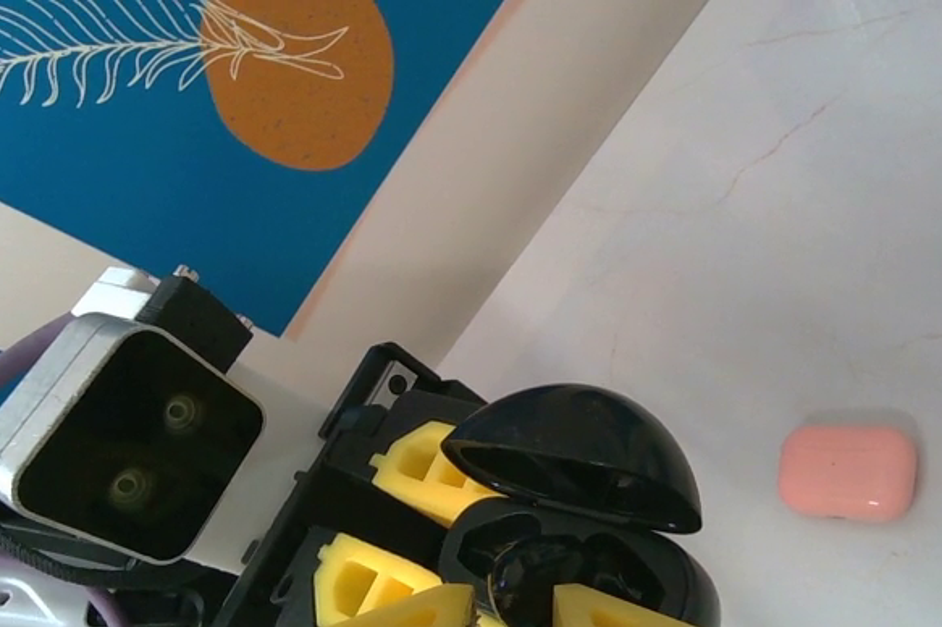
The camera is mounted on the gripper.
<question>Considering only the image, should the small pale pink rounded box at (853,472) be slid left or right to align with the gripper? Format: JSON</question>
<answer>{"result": "left"}</answer>
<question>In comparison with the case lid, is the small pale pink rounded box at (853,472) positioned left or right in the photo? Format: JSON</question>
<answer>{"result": "right"}</answer>
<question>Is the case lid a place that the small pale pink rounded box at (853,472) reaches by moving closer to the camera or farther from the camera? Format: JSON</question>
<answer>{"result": "closer"}</answer>
